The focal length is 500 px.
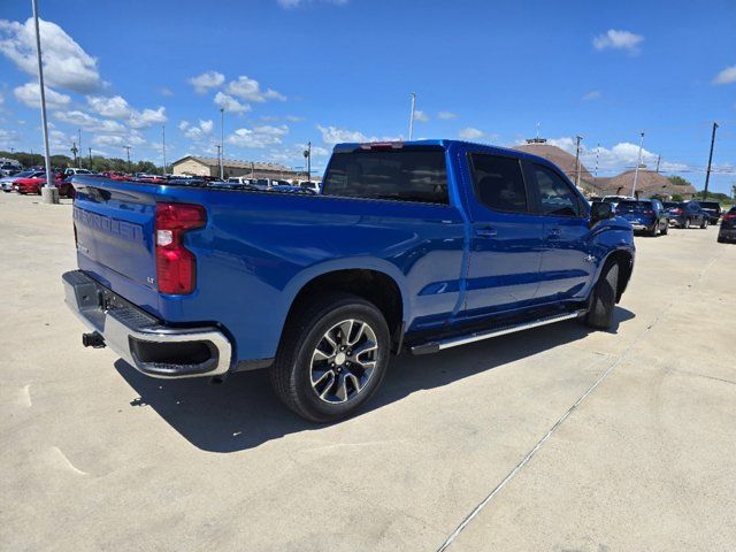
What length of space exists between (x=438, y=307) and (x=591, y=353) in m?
2.30

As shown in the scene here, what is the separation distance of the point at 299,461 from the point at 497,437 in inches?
51.5

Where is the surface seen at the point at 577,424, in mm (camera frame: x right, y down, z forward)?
(1485, 1054, 3537)

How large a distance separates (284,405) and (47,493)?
57.6 inches

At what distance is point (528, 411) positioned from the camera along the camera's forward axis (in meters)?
3.71

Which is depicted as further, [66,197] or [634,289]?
[66,197]

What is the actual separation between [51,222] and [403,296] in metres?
15.0

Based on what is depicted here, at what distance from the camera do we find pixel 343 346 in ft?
10.9

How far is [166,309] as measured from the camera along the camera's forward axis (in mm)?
2582

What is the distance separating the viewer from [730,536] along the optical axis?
2453 mm

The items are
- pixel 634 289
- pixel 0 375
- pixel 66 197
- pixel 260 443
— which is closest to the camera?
pixel 260 443

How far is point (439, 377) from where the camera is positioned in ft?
14.1

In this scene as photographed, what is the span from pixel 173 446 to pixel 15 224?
13742 millimetres

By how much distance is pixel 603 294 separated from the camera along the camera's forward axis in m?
5.95

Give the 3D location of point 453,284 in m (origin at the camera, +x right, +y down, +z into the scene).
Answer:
(0.66, 0.07, 3.86)

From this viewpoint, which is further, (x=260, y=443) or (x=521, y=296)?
(x=521, y=296)

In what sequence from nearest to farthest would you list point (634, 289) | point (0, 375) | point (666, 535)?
1. point (666, 535)
2. point (0, 375)
3. point (634, 289)

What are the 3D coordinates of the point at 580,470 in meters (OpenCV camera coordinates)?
(1.25, 1.15, 2.95)

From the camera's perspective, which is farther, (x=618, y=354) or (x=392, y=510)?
(x=618, y=354)

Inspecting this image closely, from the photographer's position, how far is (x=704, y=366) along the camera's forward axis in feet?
16.2

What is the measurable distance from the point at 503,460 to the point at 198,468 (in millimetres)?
1777

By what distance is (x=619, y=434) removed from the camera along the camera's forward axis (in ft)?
11.2

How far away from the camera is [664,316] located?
23.0ft
